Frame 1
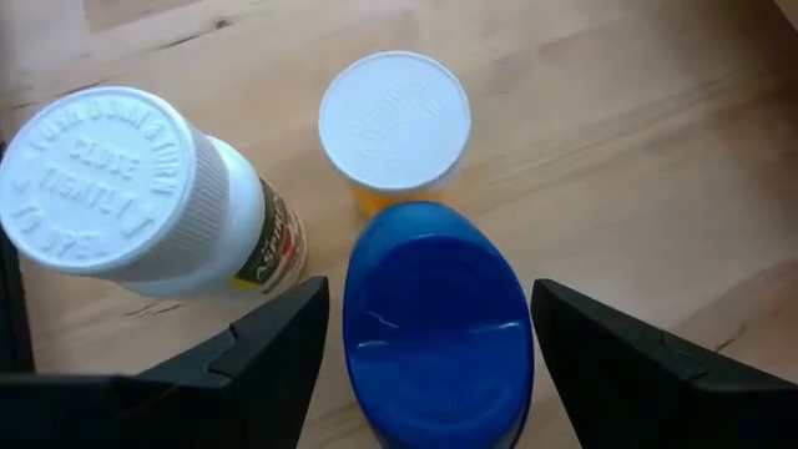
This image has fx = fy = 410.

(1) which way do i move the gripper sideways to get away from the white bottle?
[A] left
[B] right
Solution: B
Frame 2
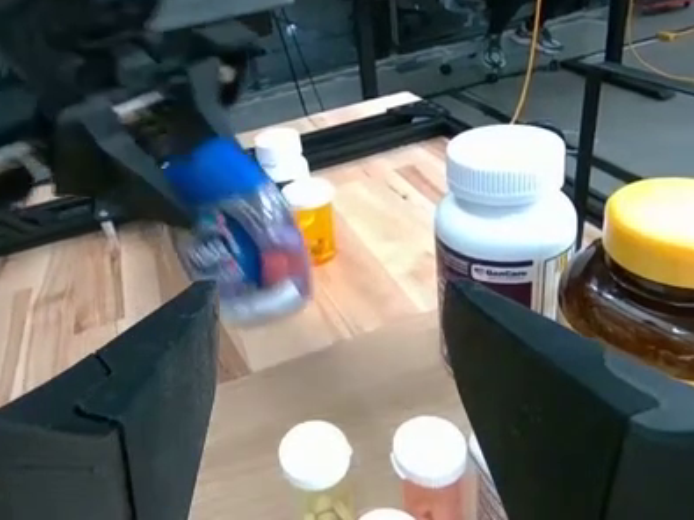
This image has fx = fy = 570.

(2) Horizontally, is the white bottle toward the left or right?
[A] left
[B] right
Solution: B
